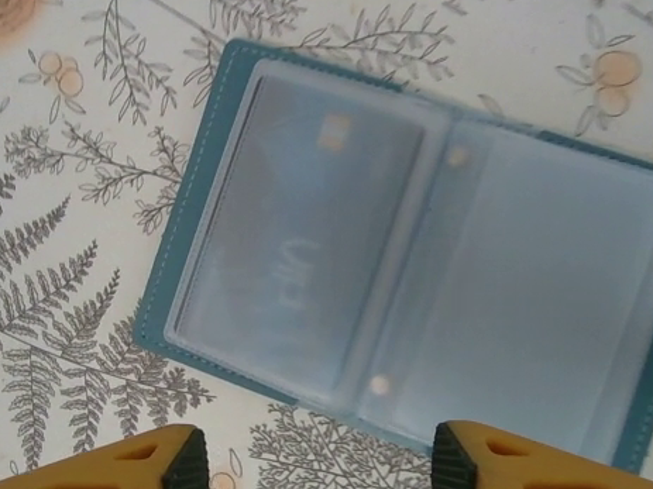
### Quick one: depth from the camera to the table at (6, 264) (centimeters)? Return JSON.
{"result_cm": 18.9}

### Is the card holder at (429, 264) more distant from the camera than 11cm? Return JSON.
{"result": true}

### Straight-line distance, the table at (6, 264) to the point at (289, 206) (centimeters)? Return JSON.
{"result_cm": 10.3}

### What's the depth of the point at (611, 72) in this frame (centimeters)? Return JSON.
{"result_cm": 16.9}

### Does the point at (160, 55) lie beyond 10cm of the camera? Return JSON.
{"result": true}

